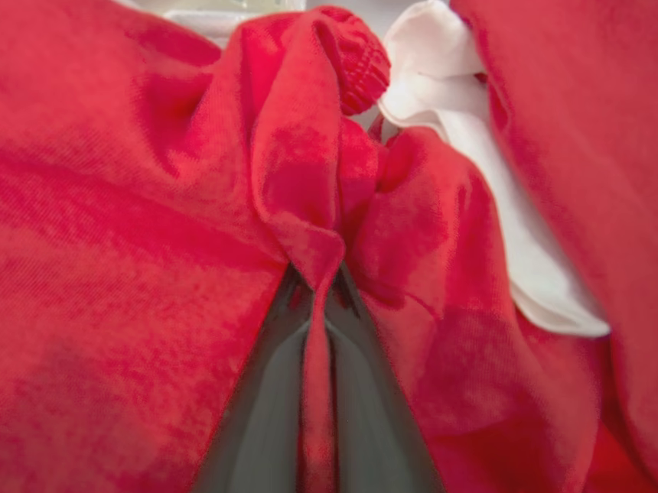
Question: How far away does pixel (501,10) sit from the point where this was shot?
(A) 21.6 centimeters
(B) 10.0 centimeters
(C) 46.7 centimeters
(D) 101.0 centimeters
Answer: B

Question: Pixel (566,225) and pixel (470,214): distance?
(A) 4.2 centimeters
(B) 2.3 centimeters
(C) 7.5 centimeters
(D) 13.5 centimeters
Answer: B

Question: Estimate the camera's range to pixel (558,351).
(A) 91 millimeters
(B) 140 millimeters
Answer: A

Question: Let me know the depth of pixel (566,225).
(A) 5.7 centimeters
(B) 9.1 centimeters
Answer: B

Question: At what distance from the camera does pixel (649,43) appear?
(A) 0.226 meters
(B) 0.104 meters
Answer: B

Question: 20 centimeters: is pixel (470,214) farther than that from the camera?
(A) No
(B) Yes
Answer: A

